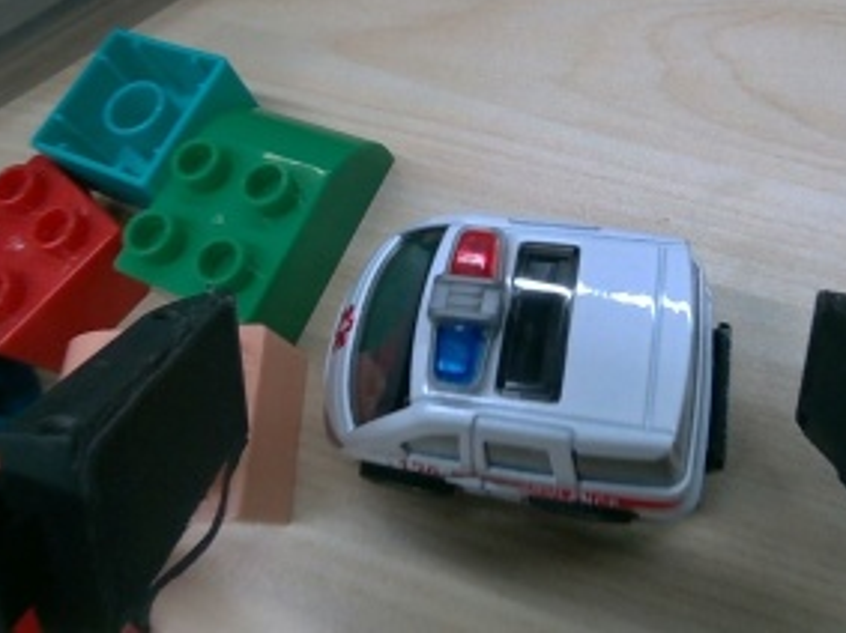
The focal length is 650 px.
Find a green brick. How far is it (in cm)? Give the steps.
Location: (258, 210)
Edges: (169, 164), (340, 256)
Size in pixels = sqrt((340 - 169)^2 + (256 - 164)^2) = 194 px
Real size: about 3.6 cm
Distance from the camera = focal length * real size / size in pixels = 650 * 3.6 / 194 = 12.1 cm
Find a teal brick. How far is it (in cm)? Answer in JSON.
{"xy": [139, 103], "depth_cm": 13.7}
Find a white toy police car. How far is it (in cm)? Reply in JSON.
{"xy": [536, 350], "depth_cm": 8.5}
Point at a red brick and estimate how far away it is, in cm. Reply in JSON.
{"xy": [34, 255], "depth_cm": 12.5}
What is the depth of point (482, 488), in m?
0.097
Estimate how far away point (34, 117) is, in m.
0.166
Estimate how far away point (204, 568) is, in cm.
11.6
